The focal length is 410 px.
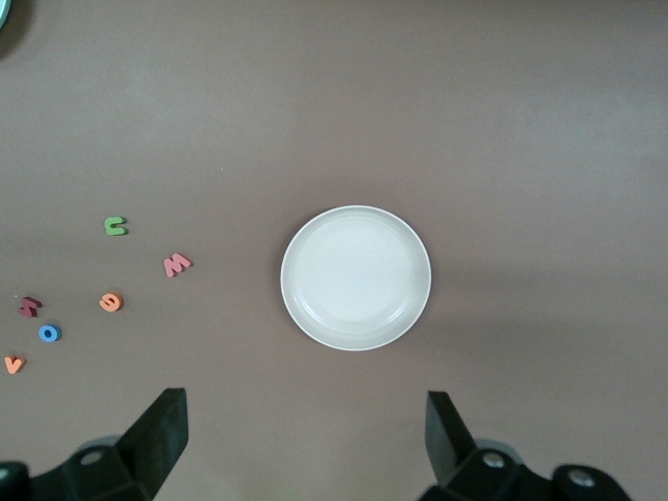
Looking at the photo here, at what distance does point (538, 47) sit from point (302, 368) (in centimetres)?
52.7

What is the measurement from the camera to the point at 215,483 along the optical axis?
623 millimetres

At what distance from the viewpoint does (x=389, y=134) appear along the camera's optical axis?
524 mm

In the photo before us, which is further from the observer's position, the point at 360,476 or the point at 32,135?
the point at 360,476

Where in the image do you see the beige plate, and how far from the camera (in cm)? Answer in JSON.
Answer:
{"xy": [356, 278], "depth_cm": 55.6}

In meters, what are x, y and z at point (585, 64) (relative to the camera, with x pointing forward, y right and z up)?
(0.509, 0.318, 0.235)

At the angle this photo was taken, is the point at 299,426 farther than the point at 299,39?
Yes

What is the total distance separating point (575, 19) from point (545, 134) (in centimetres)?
14.0

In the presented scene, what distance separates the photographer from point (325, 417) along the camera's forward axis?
23.67 inches

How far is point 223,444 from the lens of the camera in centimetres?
61.0

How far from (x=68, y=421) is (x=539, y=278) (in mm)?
715

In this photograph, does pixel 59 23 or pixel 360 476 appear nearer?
pixel 59 23

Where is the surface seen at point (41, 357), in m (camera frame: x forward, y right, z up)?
(0.582, -0.420, -0.154)

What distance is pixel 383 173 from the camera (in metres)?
0.533

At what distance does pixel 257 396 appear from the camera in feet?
1.952

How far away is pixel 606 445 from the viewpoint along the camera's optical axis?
2.000ft

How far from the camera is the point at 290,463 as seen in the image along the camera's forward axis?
0.617 metres

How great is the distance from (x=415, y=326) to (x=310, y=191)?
23.8 cm
